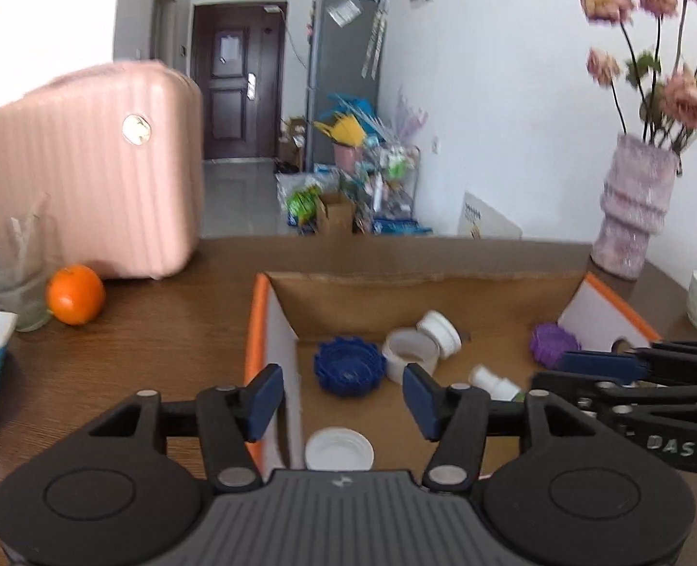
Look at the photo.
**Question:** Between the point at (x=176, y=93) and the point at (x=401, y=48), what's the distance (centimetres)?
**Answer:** ~233.2 cm

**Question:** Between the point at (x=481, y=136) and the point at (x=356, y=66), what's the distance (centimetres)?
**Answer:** ~169.1 cm

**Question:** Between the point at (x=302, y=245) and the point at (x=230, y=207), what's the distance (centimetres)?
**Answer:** ~267.7 cm

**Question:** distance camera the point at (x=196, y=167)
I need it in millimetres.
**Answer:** ~383 mm

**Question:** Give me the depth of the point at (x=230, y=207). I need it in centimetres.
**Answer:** ~291.4 cm

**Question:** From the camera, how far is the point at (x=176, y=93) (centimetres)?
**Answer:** ~28.4 cm

